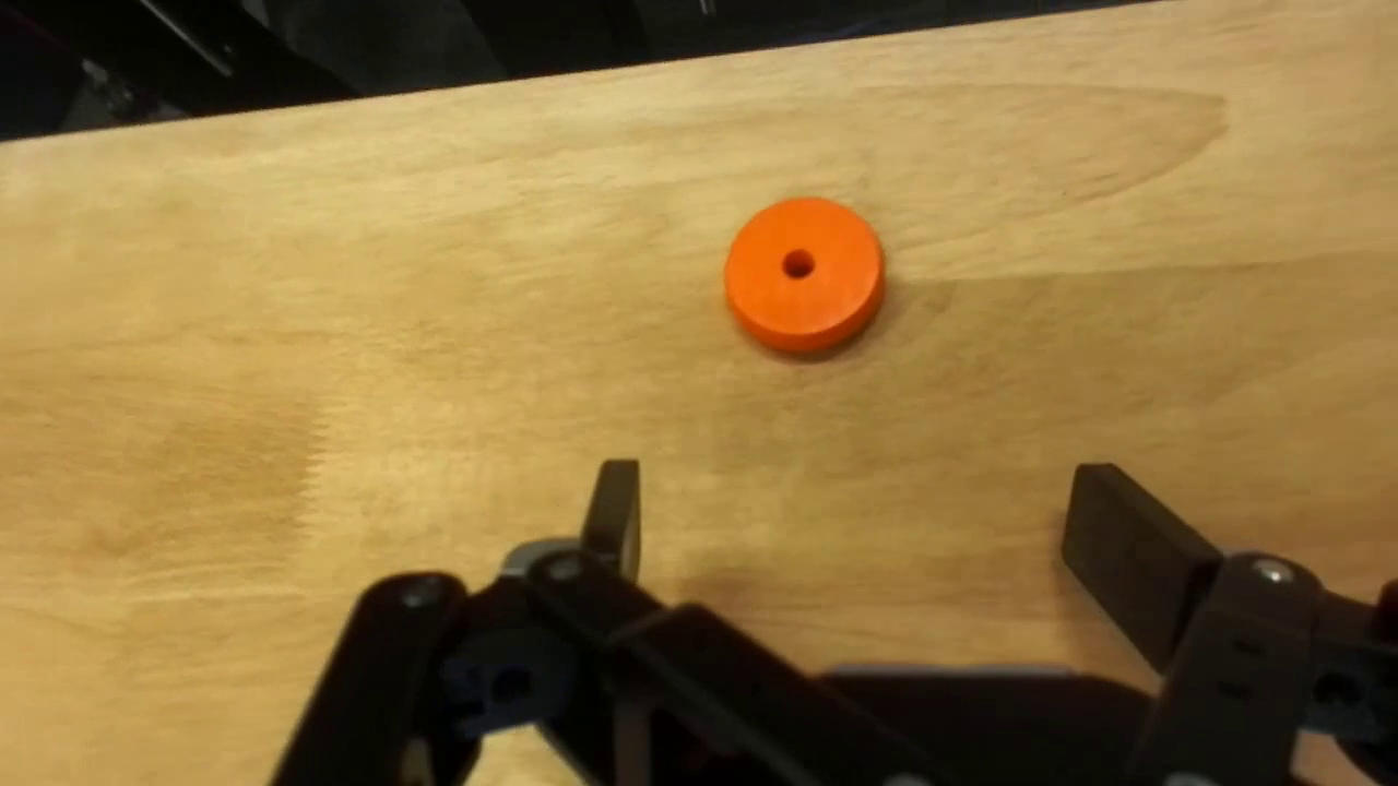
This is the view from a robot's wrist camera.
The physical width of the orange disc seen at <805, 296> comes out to 3.7 centimeters.
